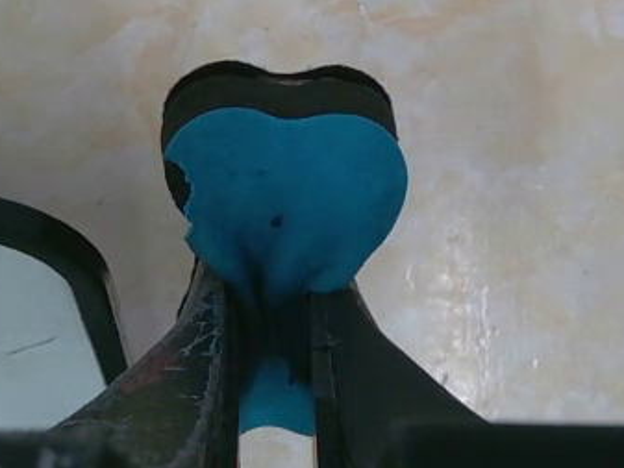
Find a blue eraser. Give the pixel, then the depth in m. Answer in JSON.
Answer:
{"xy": [286, 202], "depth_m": 0.122}

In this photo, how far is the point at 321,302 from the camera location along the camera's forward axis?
0.398 ft

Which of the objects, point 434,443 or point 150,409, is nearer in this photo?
point 434,443

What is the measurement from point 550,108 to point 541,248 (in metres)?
0.056

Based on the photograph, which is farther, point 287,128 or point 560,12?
point 560,12

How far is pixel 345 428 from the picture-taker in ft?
0.251

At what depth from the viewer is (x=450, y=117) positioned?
31.3 cm

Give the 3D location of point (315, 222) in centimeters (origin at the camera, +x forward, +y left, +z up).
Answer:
(12.3, -0.1, 0.2)

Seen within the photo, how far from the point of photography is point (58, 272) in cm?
13.0

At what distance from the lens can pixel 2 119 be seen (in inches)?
12.00

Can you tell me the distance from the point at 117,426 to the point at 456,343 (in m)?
0.251

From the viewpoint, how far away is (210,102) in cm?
12.2

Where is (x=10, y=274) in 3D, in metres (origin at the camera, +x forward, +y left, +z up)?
(0.129, 0.048, -0.006)

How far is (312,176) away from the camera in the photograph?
0.397ft

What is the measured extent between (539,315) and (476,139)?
7.3 centimetres

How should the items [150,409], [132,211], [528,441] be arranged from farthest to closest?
[132,211]
[150,409]
[528,441]

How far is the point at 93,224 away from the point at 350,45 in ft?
0.399

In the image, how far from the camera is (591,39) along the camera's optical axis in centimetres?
31.5
